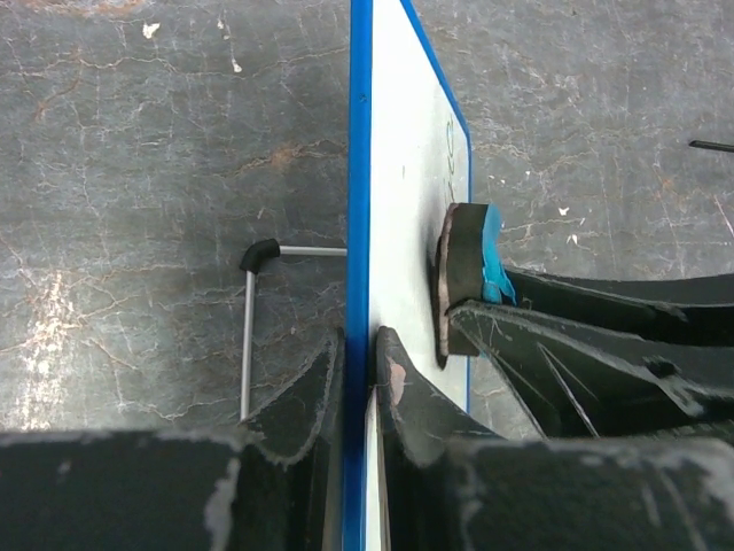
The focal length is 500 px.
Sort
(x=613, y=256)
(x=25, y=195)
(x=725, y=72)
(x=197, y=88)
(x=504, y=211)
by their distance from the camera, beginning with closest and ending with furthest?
(x=25, y=195) → (x=197, y=88) → (x=504, y=211) → (x=613, y=256) → (x=725, y=72)

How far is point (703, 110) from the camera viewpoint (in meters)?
0.48

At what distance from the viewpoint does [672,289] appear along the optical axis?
0.649 feet

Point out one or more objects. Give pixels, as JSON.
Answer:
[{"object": "thin wire leg", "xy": [248, 328]}]

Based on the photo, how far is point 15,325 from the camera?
0.784ft

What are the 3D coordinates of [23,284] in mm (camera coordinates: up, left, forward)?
(-4, 168, 241)

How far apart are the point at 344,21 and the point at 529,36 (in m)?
0.16

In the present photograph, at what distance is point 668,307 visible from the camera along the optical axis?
0.19m

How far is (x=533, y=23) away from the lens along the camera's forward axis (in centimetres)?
38.6

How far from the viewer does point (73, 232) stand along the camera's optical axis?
0.821 feet

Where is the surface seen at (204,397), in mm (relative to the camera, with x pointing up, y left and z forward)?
(-68, 91, 276)

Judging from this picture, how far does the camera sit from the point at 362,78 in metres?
0.14

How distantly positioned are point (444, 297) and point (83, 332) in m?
0.18

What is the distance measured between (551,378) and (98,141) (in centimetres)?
24.9

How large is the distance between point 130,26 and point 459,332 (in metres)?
0.23

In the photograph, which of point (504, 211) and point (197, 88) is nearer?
point (197, 88)

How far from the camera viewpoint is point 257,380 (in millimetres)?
289

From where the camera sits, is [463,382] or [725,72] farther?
[725,72]
